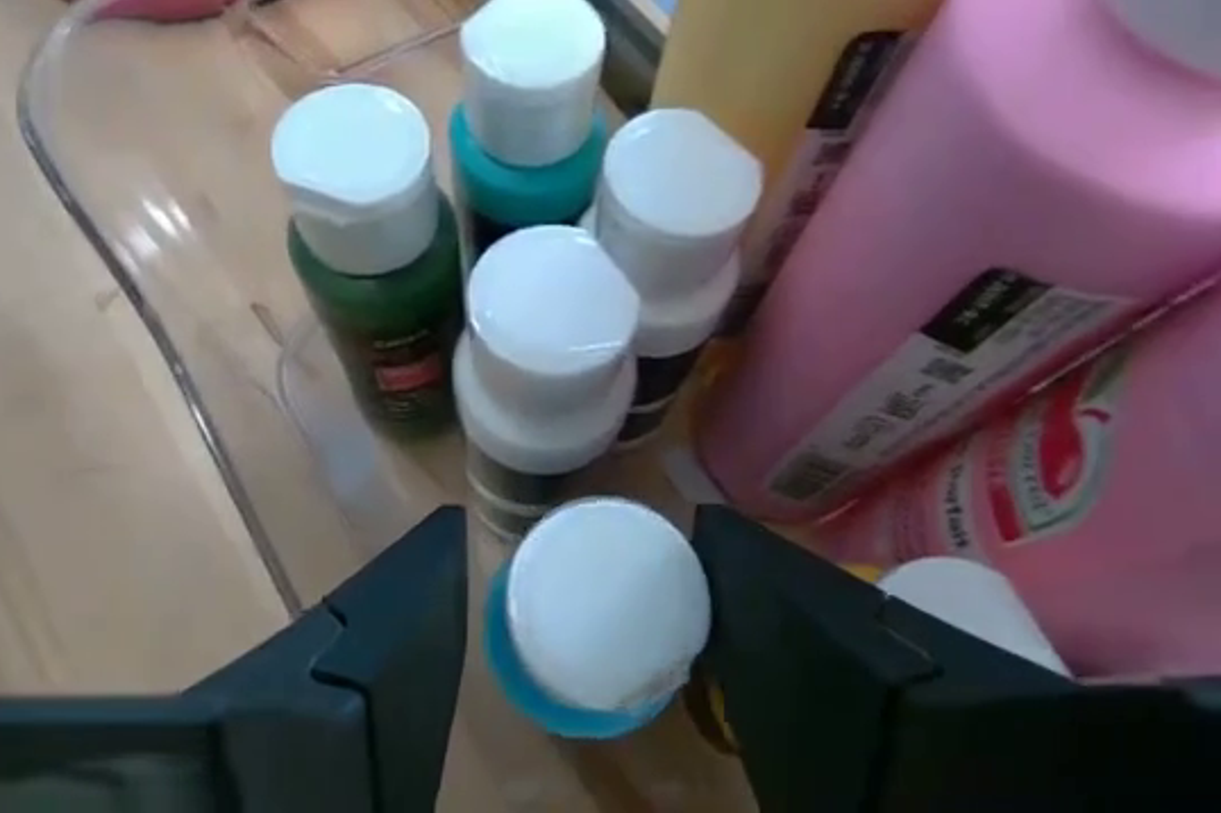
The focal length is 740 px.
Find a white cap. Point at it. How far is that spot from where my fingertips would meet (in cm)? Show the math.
Where the fingertips would meet: pixel (592, 529), depth ≈ 10.9 cm
White cap: pixel (352, 132), depth ≈ 12.5 cm
Ahead = object depth - fingertip depth = 12.5 - 10.9 = 1.6 cm
Right of the fingertips ≈ -3.9 cm
Down from the fingertips ≈ -6.5 cm
Total distance = sqrt(ahead^2 + right^2 + down^2) = sqrt(1.6^2 + (-3.9)^2 + (-6.5)^2) = 7.7 cm
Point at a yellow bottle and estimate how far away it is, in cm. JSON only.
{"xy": [781, 62], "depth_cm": 11.7}
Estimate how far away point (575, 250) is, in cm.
11.6
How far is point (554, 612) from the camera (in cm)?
9.3
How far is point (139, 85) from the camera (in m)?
0.262
